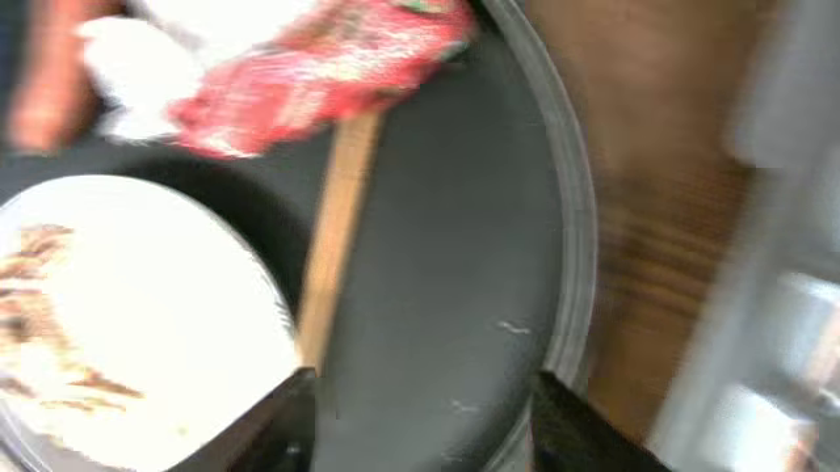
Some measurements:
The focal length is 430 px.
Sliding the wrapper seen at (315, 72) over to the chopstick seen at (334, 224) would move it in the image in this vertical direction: down.
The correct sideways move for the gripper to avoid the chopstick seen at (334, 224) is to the right.
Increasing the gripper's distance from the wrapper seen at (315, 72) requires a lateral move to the right.
